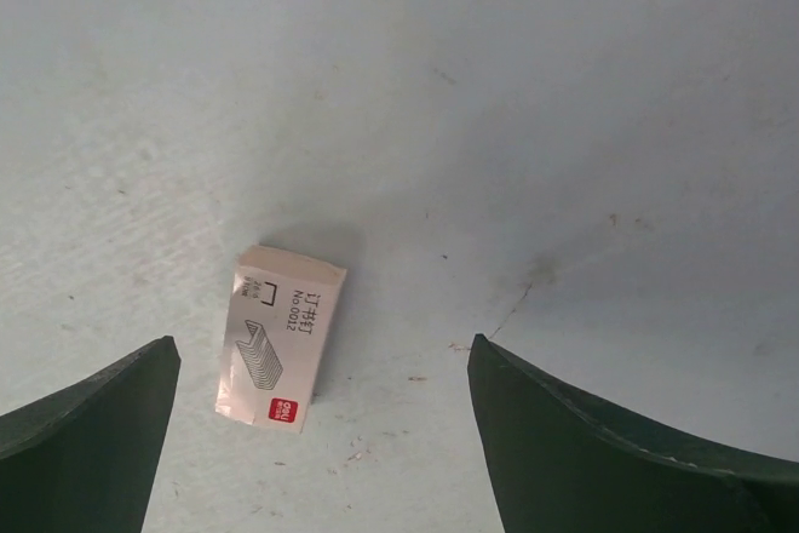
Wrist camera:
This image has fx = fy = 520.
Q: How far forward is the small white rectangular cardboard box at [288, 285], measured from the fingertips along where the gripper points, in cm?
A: I'd say 1.4 cm.
